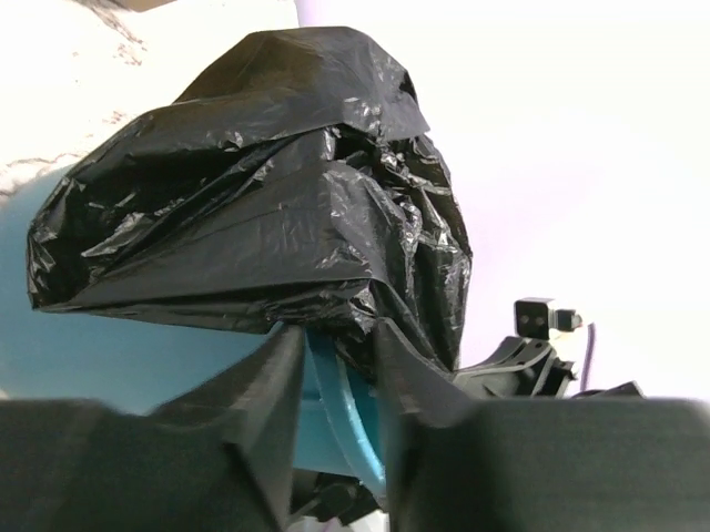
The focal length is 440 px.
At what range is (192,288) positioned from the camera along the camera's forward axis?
143 mm

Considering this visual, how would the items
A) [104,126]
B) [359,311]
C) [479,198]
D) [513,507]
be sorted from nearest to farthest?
1. [513,507]
2. [359,311]
3. [104,126]
4. [479,198]

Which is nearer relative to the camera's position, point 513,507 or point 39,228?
point 513,507

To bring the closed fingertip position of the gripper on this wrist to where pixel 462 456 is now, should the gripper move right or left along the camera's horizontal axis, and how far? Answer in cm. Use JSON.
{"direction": "right", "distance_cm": 1.7}

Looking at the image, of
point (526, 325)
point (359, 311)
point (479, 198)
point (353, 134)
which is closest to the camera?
point (359, 311)

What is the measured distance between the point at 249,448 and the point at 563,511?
0.186ft

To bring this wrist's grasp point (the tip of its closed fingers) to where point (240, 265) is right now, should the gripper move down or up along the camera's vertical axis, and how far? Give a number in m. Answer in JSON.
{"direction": "up", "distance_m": 0.021}

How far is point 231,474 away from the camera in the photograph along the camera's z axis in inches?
2.50

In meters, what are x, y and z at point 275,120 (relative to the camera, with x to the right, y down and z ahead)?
(-0.031, -0.056, 0.160)

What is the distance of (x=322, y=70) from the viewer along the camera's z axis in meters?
0.172

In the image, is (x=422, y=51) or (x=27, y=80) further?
(x=422, y=51)

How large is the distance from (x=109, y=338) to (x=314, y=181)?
0.127 m

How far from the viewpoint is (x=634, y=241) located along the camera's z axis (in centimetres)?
67.8

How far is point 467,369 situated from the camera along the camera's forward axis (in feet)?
1.190

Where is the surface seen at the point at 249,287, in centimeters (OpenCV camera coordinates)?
(-3.5, 0.5, 14.1)

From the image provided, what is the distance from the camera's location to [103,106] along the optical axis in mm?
388

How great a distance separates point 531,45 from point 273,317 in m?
0.738

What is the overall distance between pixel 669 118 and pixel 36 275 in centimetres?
79.4

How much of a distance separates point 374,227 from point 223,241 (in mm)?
55

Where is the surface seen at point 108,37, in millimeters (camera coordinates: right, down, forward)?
(-233, -218, 400)

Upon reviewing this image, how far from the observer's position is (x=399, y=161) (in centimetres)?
18.9

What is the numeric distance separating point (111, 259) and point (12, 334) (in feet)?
0.424

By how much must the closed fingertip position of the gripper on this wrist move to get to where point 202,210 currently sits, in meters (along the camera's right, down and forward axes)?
(-0.050, -0.041, 0.010)

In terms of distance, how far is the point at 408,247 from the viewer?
0.579 ft

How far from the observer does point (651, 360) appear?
2.253 feet

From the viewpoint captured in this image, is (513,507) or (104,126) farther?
(104,126)

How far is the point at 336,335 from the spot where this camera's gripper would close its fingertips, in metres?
0.004
